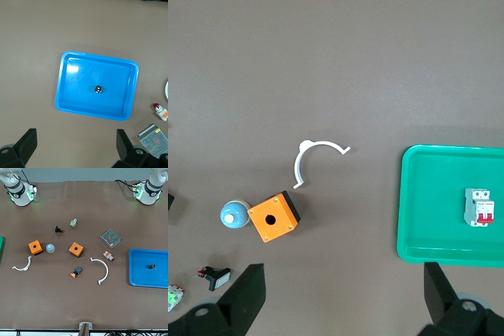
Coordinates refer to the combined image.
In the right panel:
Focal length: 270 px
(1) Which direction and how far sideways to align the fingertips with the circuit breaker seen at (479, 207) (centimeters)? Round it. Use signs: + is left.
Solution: -25
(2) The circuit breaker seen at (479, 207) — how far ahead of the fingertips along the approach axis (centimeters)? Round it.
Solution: 37
